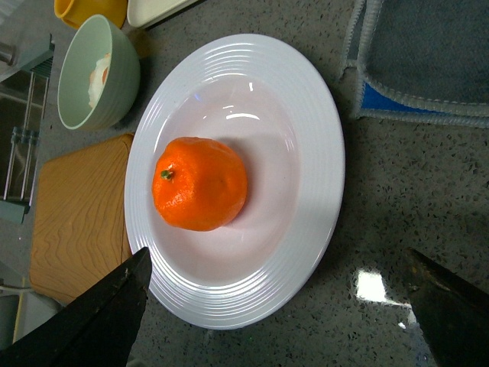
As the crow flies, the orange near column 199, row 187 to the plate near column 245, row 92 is 8.8 cm.
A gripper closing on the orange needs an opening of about 6.9 cm.
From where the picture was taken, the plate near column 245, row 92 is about 23.7 cm away.
